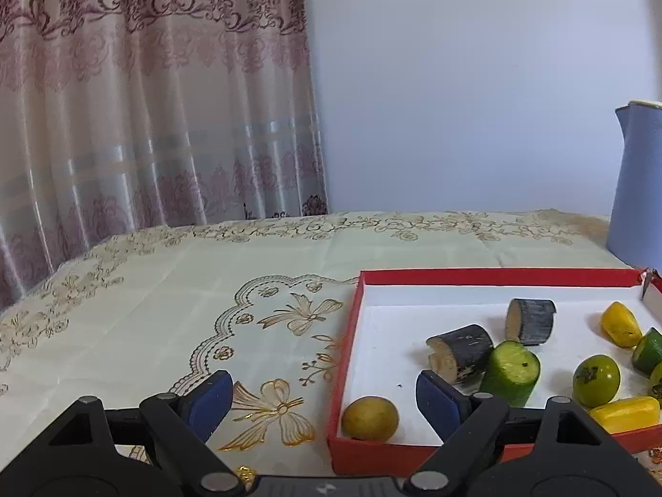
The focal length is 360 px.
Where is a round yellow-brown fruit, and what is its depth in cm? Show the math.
Position in the image: (371, 418)
Endpoints: (342, 415), (398, 421)
Size in the image = sqrt((398 - 342)^2 + (421 - 415)^2) = 56 px
Physical size ≈ 3.1 cm
Distance from the camera = focal length * physical size / size in the image = 360 * 3.1 / 56 = 19.9 cm
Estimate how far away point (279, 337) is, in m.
0.302
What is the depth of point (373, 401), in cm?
18.9
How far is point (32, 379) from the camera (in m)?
0.253
